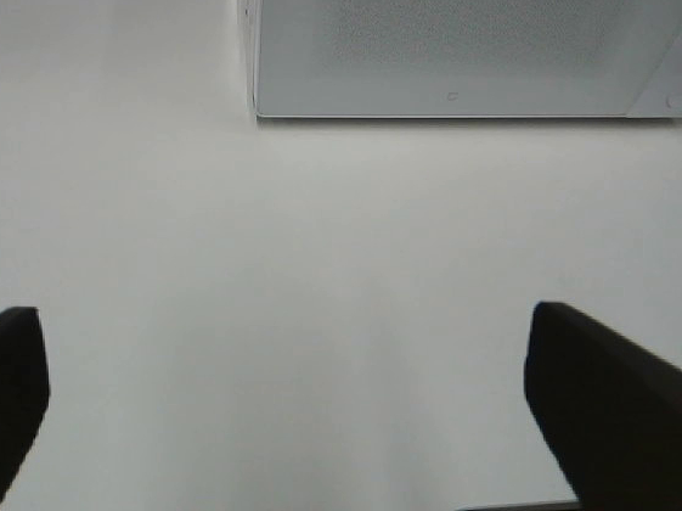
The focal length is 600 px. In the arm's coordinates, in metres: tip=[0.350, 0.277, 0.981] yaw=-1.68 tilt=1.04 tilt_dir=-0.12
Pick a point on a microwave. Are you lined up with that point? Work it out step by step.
Microwave: at (451, 26)
Where the gripper would land, going straight down: below the image
Gap right in the image ≈ 0.124 m
Gap up in the image ≈ 0.324 m
Image right, in the arm's axes = (cos(yaw), sin(yaw)) = (cos(-1.68), sin(-1.68)) = (-0.109, -0.994)
Image up, in the arm's axes = (-sin(yaw), cos(yaw)) = (0.994, -0.109)
Move = gap right × image right + gap up × image up = 0.124 × (-0.109, -0.994) + 0.324 × (0.994, -0.109) = (0.309, -0.159) m
Target = tip + move = (0.350, 0.277) + (0.309, -0.159) = (0.659, 0.118) m
Length of the move = √(0.309² + (-0.159)²) = 0.348 m
Lined up (within 0.02 m)? 0.348 ≥ 0.02, so no
